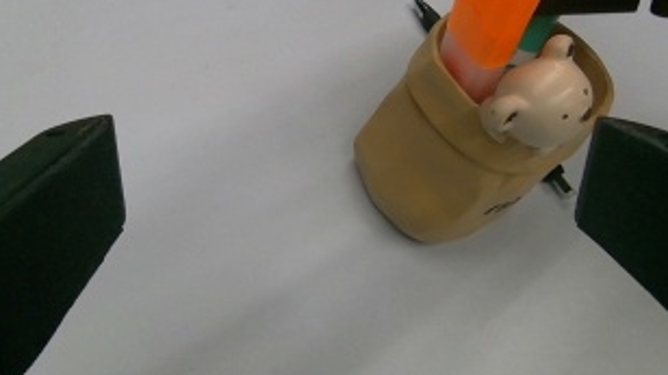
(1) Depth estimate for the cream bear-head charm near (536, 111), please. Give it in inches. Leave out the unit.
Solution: 5.2
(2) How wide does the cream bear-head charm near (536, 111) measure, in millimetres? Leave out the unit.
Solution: 31
